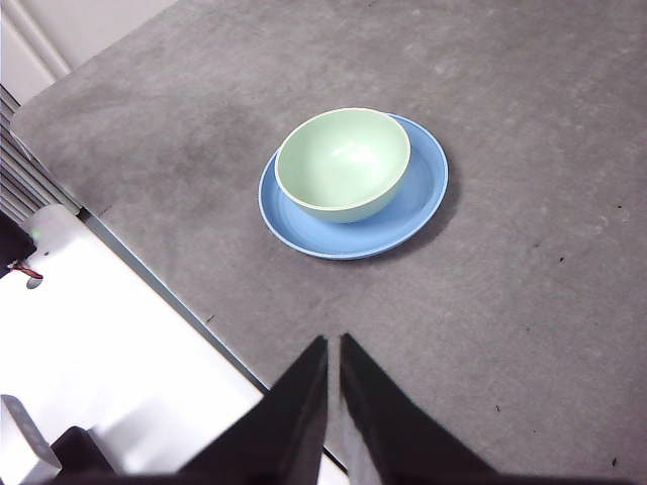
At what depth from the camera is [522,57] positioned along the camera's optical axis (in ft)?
1.849

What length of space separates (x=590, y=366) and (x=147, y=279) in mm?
422

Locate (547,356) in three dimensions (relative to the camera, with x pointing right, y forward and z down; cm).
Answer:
(17.2, 36.5, 9.2)

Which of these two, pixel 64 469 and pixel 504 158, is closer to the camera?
pixel 64 469

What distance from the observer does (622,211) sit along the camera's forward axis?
0.422 metres

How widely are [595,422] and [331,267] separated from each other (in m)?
0.249

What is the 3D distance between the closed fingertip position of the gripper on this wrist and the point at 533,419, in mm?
284

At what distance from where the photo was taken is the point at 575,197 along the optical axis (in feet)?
1.440

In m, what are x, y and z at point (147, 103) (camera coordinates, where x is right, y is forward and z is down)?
(-0.265, 0.658, -0.198)

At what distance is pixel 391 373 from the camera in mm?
379

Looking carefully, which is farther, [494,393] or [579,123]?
[579,123]

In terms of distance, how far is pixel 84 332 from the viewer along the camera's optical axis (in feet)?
1.498

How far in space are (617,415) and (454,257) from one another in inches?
6.85

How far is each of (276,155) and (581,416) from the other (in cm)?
35.8

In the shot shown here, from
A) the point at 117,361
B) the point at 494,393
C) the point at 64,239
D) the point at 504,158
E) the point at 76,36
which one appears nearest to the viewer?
the point at 494,393

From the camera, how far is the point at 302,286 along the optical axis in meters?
0.442

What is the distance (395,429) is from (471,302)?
34.3 centimetres

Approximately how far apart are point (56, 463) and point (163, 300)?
7.09 inches

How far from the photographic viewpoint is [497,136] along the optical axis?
50.0 cm

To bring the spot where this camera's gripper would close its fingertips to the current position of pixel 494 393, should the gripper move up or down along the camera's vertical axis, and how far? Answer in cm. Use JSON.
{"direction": "down", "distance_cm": 8.9}

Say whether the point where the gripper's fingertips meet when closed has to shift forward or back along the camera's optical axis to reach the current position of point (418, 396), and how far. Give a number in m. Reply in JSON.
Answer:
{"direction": "forward", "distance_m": 0.242}

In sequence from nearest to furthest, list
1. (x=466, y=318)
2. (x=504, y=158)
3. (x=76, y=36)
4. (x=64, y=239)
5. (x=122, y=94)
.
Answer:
(x=466, y=318), (x=504, y=158), (x=64, y=239), (x=122, y=94), (x=76, y=36)

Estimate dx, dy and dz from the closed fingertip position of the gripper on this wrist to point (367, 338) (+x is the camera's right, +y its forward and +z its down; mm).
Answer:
(30, 276, 56)

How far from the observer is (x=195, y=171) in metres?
0.562

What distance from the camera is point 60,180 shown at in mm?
598

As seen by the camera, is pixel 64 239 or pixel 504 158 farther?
pixel 64 239

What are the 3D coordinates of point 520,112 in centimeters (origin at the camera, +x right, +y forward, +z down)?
(21.1, 51.3, -14.4)
